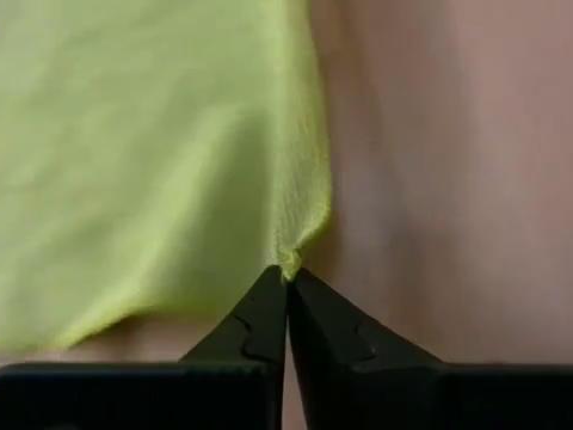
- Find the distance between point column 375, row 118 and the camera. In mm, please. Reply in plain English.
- Close to 143 mm.
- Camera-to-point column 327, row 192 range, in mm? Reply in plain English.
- 137 mm, roughly.
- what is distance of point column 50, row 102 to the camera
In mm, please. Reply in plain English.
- That's 178 mm.
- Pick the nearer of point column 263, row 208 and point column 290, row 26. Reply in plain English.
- Point column 263, row 208 sits closer.
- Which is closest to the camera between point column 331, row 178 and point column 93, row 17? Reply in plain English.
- Looks like point column 331, row 178.
